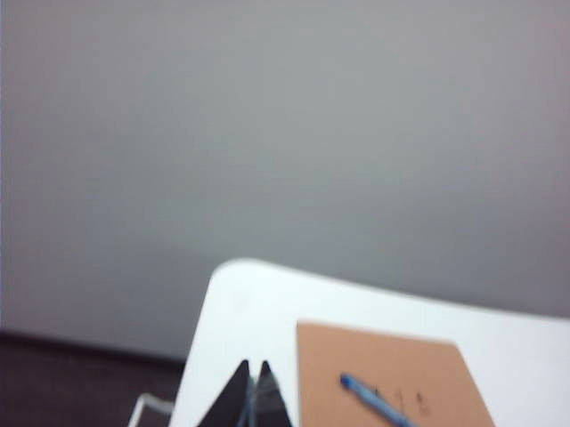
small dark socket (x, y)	no small dark socket visible
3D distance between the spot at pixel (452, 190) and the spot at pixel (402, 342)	0.476 m
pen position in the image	(373, 403)
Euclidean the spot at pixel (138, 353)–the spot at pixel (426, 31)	1.053 m
